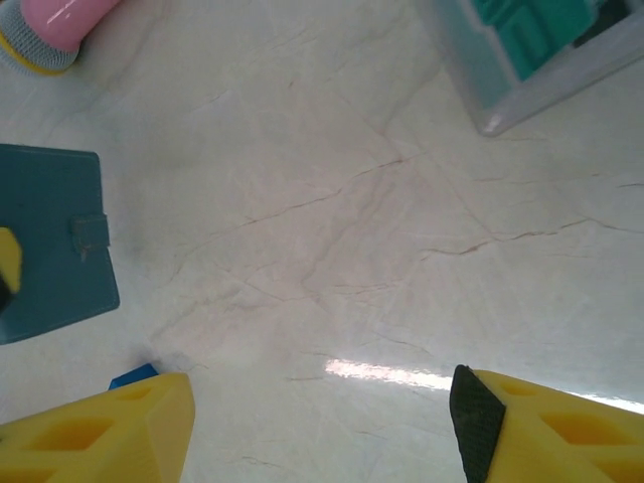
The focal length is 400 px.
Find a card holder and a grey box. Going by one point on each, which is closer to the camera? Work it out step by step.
Card holder: pixel (50, 242), depth ≈ 22.4 cm
Grey box: pixel (523, 50), depth ≈ 13.3 cm
Depths: 13.3 < 22.4
Closer to the camera: grey box
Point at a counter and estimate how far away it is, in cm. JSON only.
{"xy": [332, 231], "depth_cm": 21.5}
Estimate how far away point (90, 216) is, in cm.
23.4
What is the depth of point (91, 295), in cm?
23.9
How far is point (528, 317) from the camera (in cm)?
17.2
